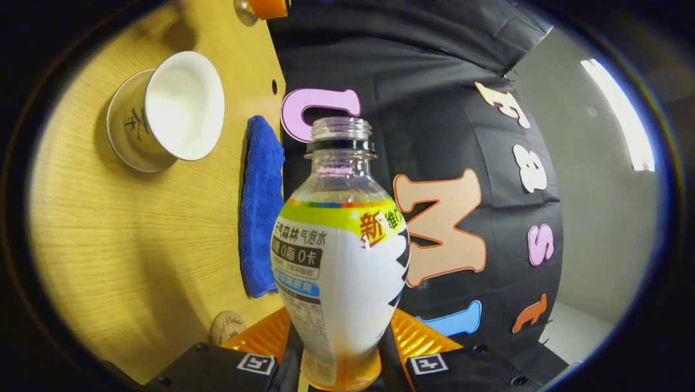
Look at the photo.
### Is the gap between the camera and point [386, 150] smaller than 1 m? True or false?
True.

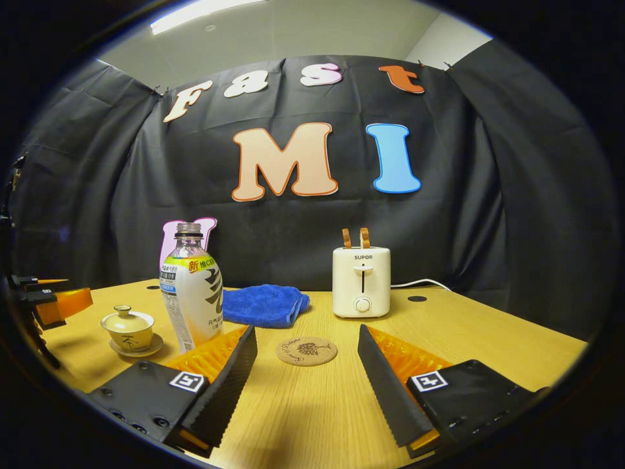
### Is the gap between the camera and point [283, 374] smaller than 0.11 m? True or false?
False.

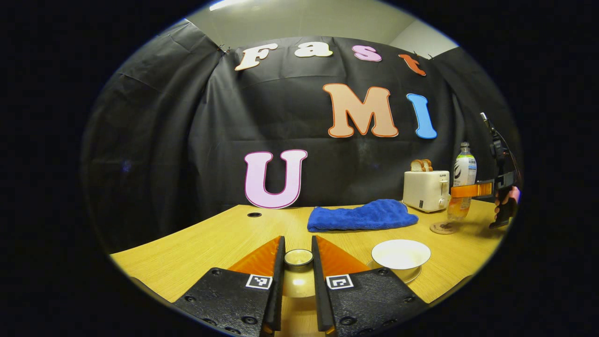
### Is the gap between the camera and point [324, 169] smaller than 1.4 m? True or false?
True.

